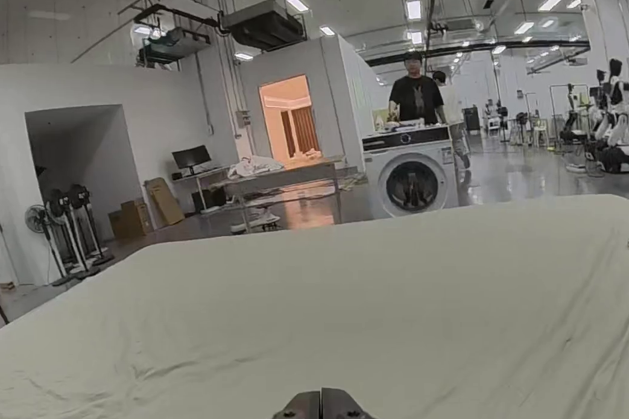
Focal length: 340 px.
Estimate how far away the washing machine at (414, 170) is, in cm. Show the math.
Actual size ≈ 59.4 cm
Opposite edges: (367, 177), (454, 165)
Size in pixels = √((454 − 367)² + (177 − 165)²) = 88 px
Depth = focal length × actual size / size in pixels = 340 × 59.4 / 88 = 229.5 cm
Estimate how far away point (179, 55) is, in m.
6.072
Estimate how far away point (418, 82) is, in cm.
338.2
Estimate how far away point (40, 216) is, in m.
3.378
